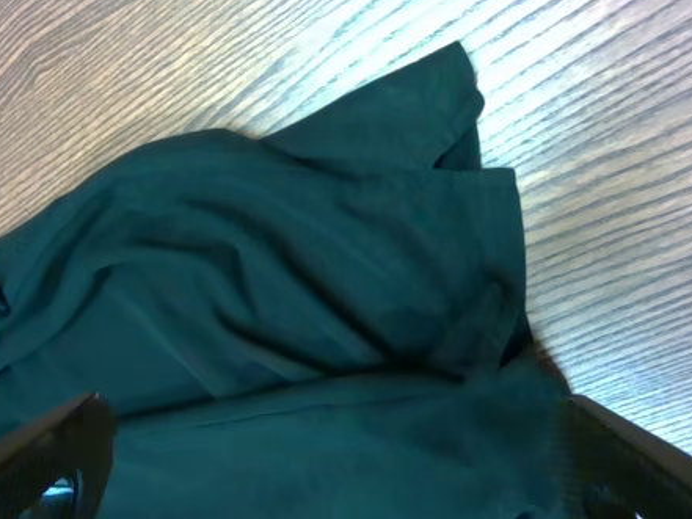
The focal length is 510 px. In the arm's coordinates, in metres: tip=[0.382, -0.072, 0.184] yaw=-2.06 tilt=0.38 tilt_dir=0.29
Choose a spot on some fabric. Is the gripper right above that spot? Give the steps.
Fabric: at (265, 284)
Where the gripper would land: (425, 245)
Offset right in the picture ~ -0.092 m
Offset up in the picture ~ -0.029 m
Picture right, in the arm's axes = (cos(yaw), sin(yaw)) = (cos(-2.06), sin(-2.06)) = (-0.470, -0.883)
Picture up, in the arm's axes = (-sin(yaw), cos(yaw)) = (0.883, -0.470)
Move = offset right * picture right + offset up * picture up = -0.092 * (-0.470, -0.883) + (-0.029) * (0.883, -0.470) = (0.018, 0.095) m
Target = tip + move = (0.382, -0.072) + (0.018, 0.095) = (0.400, 0.023) m
Length of the move = sqrt(0.018**2 + 0.095**2) = 0.097 m
Lined up (within 0.02 m)? 0.097 >= 0.02, so no
